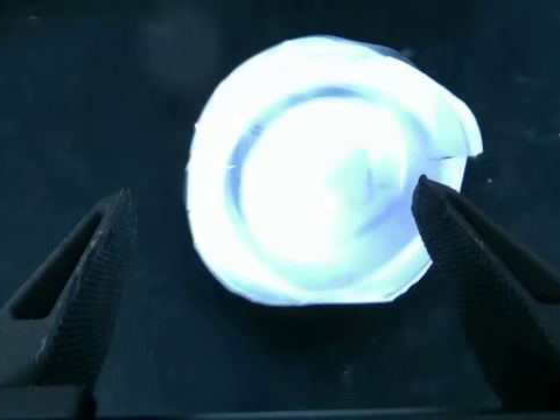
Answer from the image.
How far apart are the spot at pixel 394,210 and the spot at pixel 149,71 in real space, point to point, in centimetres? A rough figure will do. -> 11 centimetres
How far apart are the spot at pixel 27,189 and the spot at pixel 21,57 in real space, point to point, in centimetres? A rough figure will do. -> 5 centimetres
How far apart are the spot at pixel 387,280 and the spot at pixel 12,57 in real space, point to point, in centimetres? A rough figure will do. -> 17 centimetres
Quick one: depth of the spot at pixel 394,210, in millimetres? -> 151 millimetres
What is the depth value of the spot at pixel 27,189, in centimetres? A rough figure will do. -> 15 centimetres
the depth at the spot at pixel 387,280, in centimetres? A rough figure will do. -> 15 centimetres
